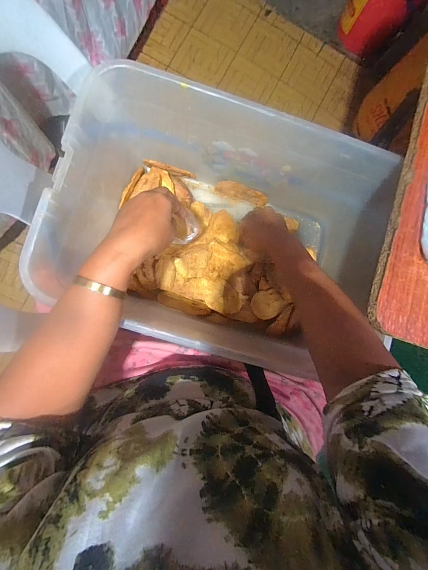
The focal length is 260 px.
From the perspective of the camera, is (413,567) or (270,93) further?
(270,93)

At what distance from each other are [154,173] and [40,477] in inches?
19.00

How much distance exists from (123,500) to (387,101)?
4.068ft

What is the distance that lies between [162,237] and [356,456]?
0.28 metres

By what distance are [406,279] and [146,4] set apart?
118.1 cm

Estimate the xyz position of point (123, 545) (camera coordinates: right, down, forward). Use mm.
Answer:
(-58, 169, 175)

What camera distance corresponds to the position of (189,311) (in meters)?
0.50

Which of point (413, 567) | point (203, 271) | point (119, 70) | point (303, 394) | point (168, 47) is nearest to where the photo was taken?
point (413, 567)

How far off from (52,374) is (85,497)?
111 mm

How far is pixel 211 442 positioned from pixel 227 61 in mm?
1285

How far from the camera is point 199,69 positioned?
0.98 metres

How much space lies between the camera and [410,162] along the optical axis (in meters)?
0.32

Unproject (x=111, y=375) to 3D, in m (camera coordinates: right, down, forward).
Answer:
(-0.161, 0.143, 0.416)

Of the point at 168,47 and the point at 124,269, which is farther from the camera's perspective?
the point at 168,47

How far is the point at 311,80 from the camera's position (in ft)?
3.44

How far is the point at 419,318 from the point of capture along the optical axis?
312 mm

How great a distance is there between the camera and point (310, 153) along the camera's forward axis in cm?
38.4

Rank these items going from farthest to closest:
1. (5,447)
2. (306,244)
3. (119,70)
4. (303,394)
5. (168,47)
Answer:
(168,47)
(306,244)
(303,394)
(119,70)
(5,447)

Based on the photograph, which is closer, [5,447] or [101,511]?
[101,511]

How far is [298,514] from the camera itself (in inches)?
7.72

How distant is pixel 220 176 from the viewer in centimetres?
51.8

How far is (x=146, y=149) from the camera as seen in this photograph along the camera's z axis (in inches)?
18.83

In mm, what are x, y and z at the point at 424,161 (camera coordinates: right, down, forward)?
(270, -159, 313)
